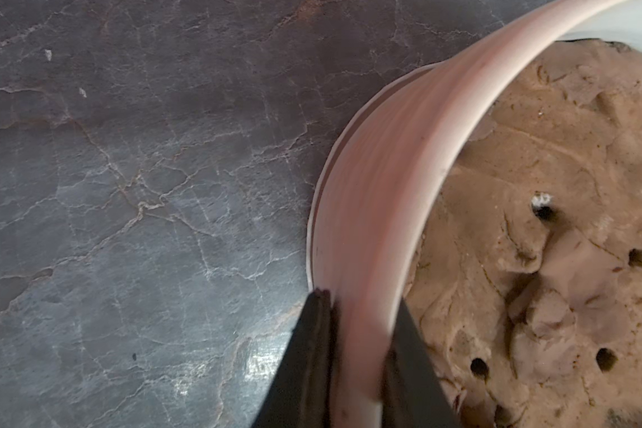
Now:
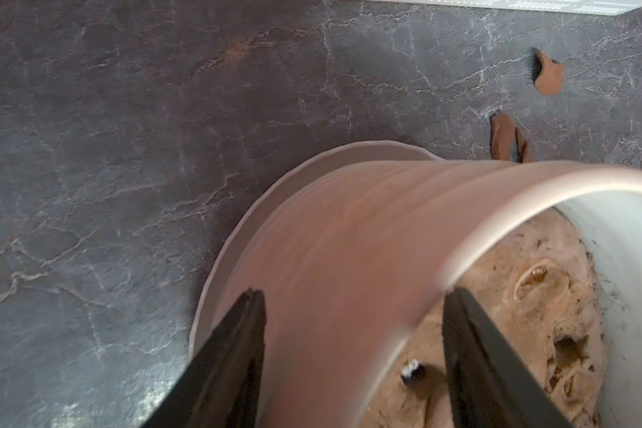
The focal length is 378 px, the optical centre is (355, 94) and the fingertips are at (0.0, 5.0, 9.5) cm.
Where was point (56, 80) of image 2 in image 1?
[161, 42]
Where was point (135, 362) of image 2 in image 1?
[237, 285]
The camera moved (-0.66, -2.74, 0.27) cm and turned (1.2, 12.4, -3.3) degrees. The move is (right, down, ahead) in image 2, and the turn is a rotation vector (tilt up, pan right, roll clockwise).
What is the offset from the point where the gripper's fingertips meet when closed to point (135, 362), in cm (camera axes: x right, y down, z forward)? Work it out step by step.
Match in image 1: (237, 285)
Lens distortion: small
Without the rotation = (237, 285) rotated by (-1.2, -12.4, 3.3) degrees = (124, 305)
Shift in y = 305 − 362 = -57 px
Pixels from centre = 305 − 94 = 211 px
Depth = (focal length × move down − pixels from centre × move ahead) ÷ shift = (378 × (-2.74) − 211 × 0.27) ÷ (-57) = (-1035.72 − 56.97) ÷ (-57) = -1092.69 ÷ (-57) = 19.2 cm
Right of the camera ≈ -11.2 cm
Down from the camera ≈ 12.7 cm
Offset = (right, down, depth) − fingertips = (-11.2, 12.7, 19.2) − (0.0, 5.0, 9.5) = (-11.2, 7.7, 9.7) cm
Between the fingers? no
